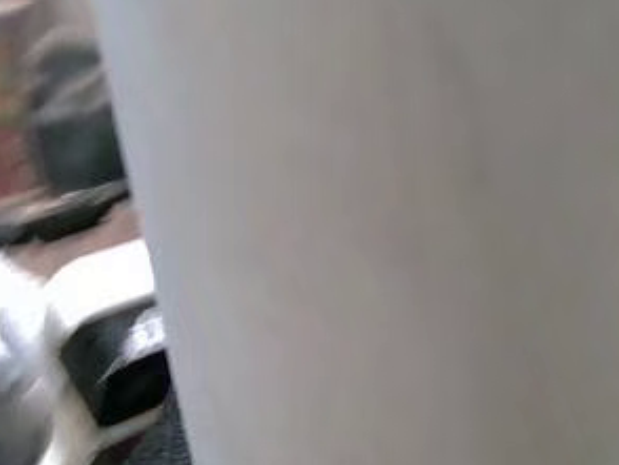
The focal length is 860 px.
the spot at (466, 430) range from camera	49 mm
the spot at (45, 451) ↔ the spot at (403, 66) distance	206 mm
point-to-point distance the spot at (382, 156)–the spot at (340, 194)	3 mm
